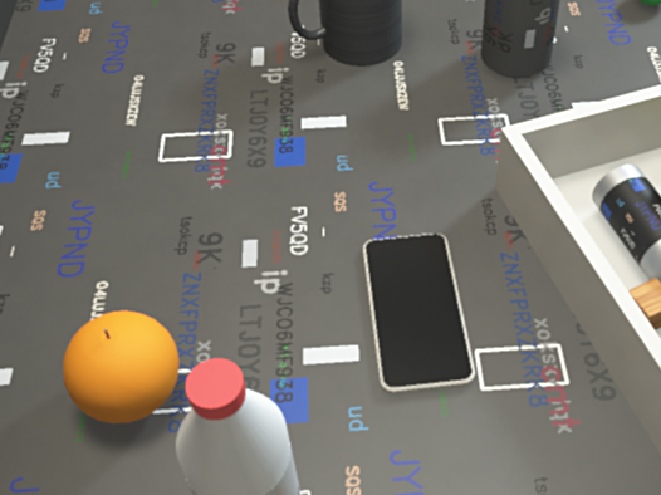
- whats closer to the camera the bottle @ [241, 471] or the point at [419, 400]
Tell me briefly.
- the bottle @ [241, 471]
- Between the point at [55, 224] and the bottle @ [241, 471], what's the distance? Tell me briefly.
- Best guess: 41.5 centimetres.
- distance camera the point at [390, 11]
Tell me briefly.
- Roughly 91.0 centimetres.
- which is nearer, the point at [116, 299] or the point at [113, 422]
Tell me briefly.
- The point at [113, 422], I think.
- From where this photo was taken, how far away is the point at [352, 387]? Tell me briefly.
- About 70.0 centimetres from the camera.
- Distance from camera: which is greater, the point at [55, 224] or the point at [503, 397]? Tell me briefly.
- The point at [55, 224] sits farther back.
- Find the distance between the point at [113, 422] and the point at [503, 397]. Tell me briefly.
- I get 29.2 centimetres.
